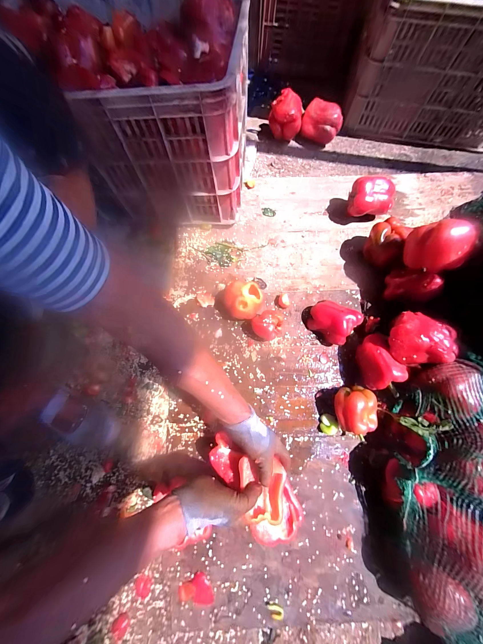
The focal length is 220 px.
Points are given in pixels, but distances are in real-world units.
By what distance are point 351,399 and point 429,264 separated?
318 mm

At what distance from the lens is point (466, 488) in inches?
13.35

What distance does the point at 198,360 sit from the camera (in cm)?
29.3

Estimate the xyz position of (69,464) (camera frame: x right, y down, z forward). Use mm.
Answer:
(-372, 307, 485)

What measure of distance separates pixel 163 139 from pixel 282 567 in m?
0.84

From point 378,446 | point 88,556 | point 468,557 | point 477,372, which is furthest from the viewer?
point 378,446

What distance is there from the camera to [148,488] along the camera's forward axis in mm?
464

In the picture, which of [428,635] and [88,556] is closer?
[88,556]

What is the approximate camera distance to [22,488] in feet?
0.89

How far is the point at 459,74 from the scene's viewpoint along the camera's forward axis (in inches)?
23.88

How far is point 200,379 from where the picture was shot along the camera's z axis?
301 mm

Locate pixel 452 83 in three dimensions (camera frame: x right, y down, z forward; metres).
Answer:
(0.591, -0.667, 0.629)

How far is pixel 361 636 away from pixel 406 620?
0.09 meters

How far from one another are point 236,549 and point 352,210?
82.6 cm

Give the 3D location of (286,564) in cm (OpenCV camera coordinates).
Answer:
(8.4, 45.3, 42.0)

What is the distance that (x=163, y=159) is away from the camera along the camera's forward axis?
1.536ft

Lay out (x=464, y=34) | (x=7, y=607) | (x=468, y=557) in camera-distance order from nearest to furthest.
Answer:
(x=7, y=607) → (x=468, y=557) → (x=464, y=34)

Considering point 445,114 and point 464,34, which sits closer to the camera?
point 464,34

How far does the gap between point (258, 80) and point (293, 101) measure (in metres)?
0.34

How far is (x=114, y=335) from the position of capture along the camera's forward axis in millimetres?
565

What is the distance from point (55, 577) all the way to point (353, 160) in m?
1.12

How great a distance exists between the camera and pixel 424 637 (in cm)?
39.5
